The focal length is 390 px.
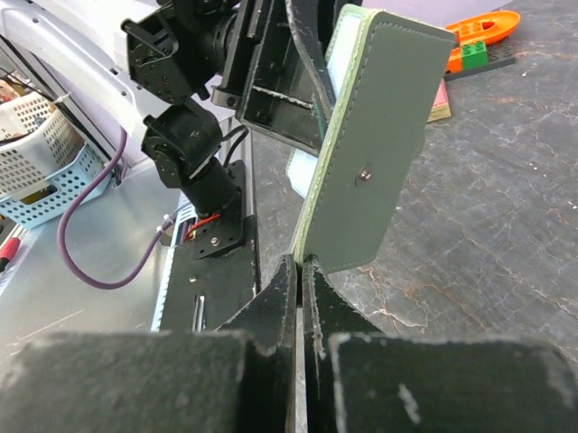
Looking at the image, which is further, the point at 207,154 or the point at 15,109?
the point at 15,109

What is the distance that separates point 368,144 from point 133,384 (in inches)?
5.04

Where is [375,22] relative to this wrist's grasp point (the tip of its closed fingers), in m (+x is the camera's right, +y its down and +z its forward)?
(0.024, -0.083, -0.019)

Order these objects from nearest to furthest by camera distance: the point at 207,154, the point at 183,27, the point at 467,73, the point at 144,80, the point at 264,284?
the point at 183,27 → the point at 144,80 → the point at 264,284 → the point at 207,154 → the point at 467,73

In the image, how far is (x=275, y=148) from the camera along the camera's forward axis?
0.617 m

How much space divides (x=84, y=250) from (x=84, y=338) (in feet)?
2.259

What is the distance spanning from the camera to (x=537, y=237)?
0.996ft

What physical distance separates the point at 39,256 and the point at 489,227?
0.721 metres

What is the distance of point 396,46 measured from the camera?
0.452 feet

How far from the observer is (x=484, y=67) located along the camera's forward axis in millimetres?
511

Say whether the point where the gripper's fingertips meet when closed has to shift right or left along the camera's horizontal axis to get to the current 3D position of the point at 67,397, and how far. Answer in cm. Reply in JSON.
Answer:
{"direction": "left", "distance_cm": 2.2}

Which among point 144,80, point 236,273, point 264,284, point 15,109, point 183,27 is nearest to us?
point 183,27

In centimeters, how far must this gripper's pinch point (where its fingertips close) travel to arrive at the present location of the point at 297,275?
2.4

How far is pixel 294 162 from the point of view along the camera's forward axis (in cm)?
23.3

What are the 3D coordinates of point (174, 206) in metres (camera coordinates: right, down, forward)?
(-0.178, -0.016, 0.620)

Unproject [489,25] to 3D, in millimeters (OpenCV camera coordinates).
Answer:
(292, -277, 550)

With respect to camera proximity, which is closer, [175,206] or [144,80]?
[144,80]

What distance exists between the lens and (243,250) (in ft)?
1.505

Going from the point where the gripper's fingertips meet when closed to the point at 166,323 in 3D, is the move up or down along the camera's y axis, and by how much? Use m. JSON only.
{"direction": "down", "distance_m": 0.097}

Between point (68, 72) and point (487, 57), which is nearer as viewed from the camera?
point (68, 72)

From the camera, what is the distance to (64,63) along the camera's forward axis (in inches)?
16.88

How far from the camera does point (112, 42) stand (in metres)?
0.352

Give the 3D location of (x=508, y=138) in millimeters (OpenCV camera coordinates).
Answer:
(231, -83, 401)

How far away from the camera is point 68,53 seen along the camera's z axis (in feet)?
1.370

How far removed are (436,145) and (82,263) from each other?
54.0 cm

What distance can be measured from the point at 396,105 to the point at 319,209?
0.162 ft

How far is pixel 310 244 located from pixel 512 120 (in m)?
0.381
